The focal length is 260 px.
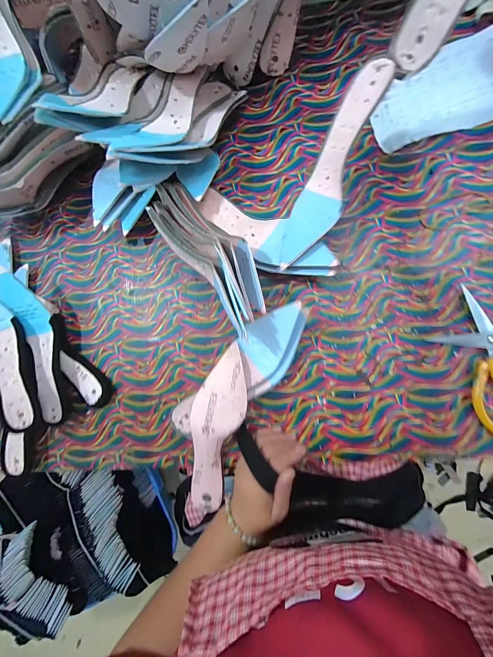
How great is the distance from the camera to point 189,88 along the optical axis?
35.8cm

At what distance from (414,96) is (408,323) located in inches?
12.84

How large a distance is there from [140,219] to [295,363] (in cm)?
32.2

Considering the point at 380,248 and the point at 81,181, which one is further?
the point at 81,181

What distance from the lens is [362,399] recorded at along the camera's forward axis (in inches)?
13.69

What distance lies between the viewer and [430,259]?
0.348m

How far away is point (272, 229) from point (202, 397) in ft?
0.822

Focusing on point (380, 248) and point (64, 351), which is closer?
point (380, 248)

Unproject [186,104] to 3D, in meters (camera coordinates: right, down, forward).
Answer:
(-0.081, -0.304, 0.352)

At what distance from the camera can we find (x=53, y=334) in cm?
39.6

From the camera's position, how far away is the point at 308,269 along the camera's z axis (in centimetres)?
34.4

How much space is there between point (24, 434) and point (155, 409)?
20.4 cm

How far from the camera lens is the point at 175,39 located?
292 mm

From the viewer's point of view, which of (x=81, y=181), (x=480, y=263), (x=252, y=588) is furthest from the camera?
(x=81, y=181)

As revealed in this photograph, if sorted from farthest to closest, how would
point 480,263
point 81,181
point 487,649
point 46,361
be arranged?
point 81,181
point 46,361
point 480,263
point 487,649

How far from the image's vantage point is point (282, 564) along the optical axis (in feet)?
0.756

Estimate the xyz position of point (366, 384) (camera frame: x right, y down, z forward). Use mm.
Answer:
(160, 74, 347)

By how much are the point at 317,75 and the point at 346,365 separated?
0.443m

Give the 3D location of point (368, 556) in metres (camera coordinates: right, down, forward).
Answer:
(0.094, 0.176, 0.200)

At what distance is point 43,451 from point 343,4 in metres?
0.837

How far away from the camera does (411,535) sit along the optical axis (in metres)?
0.363

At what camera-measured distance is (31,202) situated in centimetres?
41.1
